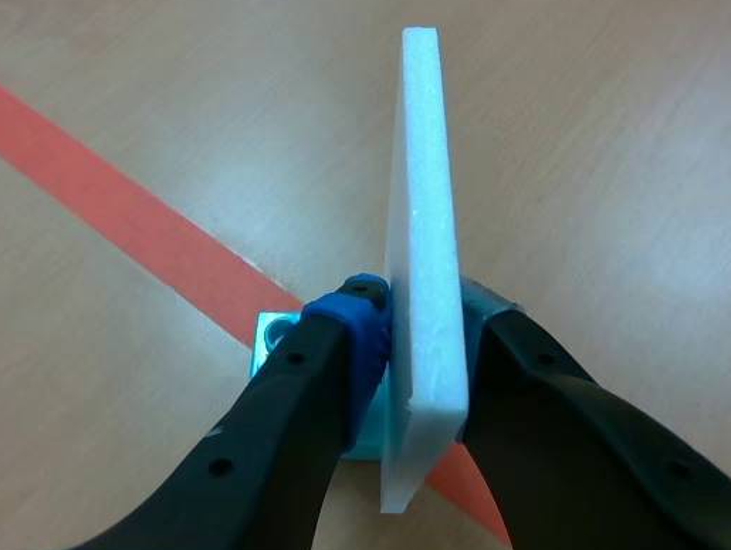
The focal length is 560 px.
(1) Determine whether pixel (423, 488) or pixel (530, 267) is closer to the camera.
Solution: pixel (423, 488)
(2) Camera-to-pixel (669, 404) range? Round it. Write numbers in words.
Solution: fourteen centimetres
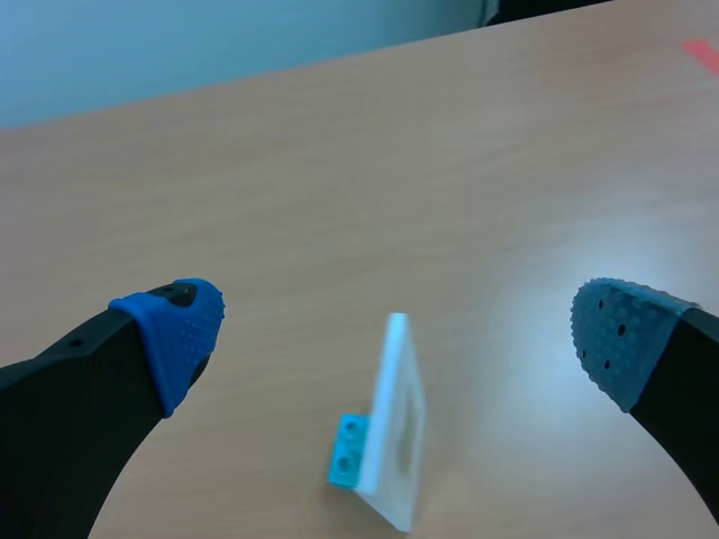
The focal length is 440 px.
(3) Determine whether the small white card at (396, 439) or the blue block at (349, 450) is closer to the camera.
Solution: the small white card
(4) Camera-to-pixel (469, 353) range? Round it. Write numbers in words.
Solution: twenty-four centimetres
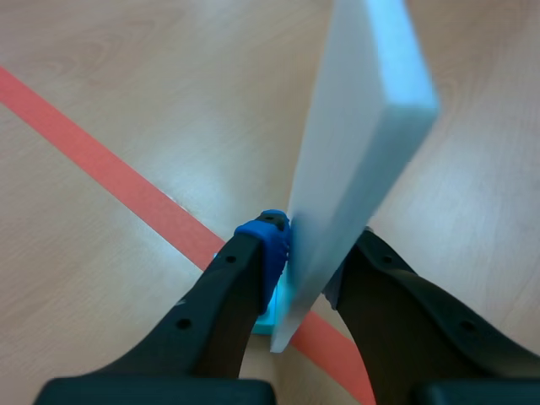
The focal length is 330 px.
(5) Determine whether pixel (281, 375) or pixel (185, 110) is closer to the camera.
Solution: pixel (281, 375)
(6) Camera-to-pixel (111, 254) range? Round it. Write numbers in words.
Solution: sixteen centimetres
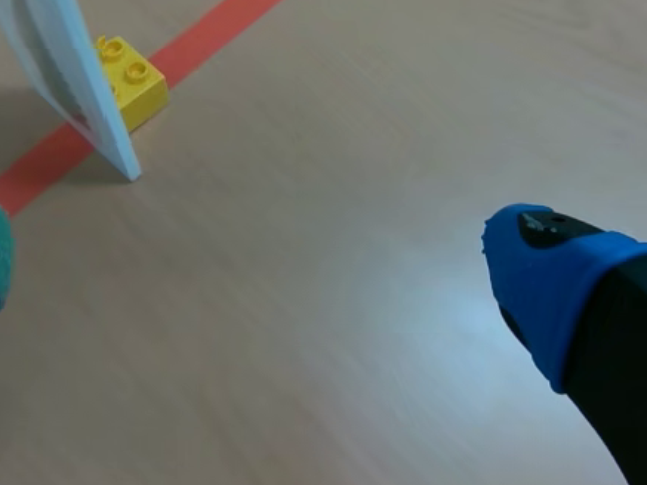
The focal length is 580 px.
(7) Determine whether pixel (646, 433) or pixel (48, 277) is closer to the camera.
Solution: pixel (646, 433)
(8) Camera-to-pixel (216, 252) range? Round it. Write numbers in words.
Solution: twenty-four centimetres
